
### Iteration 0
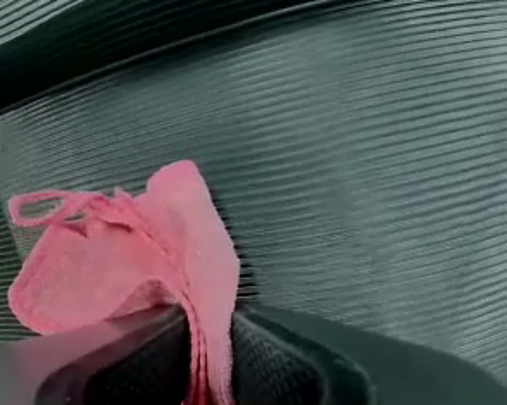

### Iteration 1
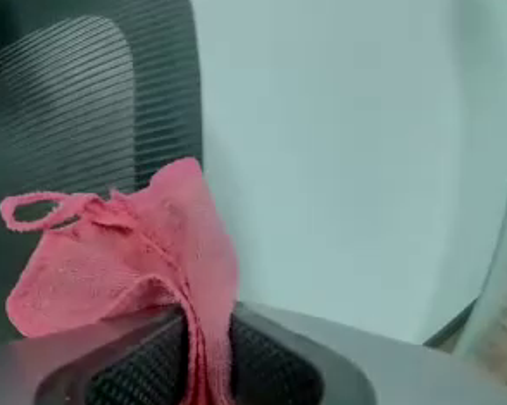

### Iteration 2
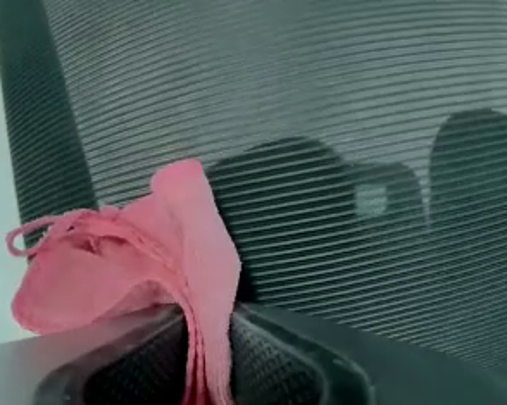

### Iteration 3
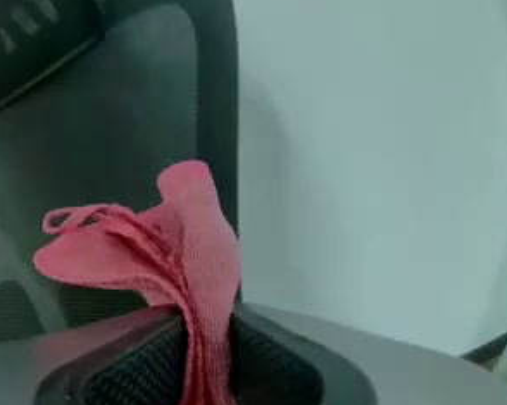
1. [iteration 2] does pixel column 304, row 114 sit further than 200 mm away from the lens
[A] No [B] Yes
A
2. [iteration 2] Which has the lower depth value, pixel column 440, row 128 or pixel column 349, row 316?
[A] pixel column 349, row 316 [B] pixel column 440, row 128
B
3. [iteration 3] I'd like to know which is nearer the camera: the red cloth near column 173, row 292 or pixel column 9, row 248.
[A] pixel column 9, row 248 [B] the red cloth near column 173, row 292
B
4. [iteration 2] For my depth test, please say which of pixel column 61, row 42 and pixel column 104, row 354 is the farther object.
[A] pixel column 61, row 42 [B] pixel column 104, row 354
A
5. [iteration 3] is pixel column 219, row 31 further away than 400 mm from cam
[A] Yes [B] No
B
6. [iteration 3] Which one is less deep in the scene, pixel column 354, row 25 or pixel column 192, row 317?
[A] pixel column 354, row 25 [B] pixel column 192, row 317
B
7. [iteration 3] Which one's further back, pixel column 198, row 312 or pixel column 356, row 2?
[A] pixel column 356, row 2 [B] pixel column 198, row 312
A
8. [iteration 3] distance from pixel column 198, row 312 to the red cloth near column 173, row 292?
13 mm.
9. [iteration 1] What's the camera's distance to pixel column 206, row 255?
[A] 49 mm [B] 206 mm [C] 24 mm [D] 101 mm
D
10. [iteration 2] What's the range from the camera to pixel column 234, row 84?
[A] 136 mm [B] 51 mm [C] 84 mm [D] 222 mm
A
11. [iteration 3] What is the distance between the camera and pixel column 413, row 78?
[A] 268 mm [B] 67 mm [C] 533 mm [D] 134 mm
A
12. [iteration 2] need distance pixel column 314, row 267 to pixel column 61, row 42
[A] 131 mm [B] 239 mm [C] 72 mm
B
